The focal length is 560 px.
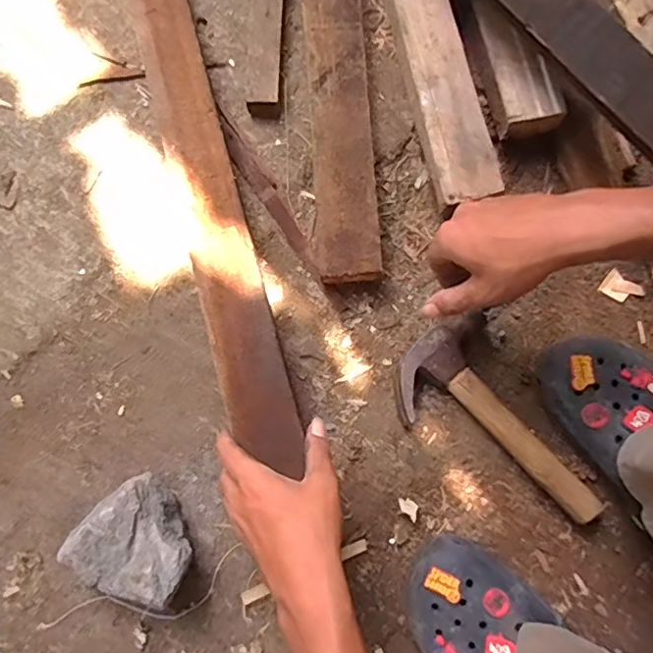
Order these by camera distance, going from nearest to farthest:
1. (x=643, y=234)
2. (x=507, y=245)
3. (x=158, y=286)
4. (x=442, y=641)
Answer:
1. (x=643, y=234)
2. (x=507, y=245)
3. (x=442, y=641)
4. (x=158, y=286)

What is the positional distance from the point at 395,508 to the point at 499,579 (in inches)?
4.18

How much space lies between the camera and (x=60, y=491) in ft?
1.716

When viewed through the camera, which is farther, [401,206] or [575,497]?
[401,206]

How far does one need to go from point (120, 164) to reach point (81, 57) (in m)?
0.136

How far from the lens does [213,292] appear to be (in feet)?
1.673

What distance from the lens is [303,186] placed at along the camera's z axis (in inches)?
22.79

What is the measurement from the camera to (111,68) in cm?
58.9

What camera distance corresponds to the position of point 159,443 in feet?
1.748

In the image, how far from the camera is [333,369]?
55.2 centimetres

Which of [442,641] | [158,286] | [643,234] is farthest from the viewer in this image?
[158,286]

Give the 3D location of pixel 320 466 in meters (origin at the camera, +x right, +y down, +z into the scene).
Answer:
(-0.005, 0.107, 0.433)

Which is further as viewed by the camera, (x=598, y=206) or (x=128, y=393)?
(x=128, y=393)

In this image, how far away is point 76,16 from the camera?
0.601 meters

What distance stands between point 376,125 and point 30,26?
0.391 meters

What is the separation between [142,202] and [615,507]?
54.3 centimetres

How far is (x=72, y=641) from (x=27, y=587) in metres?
0.063

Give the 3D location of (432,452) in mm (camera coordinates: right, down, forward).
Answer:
(100, 118, 535)

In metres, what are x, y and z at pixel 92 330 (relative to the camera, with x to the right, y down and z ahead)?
(-0.228, 0.003, 0.546)

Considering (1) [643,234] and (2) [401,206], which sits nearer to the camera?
(1) [643,234]

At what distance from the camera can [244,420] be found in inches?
19.20

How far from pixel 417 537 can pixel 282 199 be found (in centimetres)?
35.7

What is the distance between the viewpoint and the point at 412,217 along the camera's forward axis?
0.588 meters
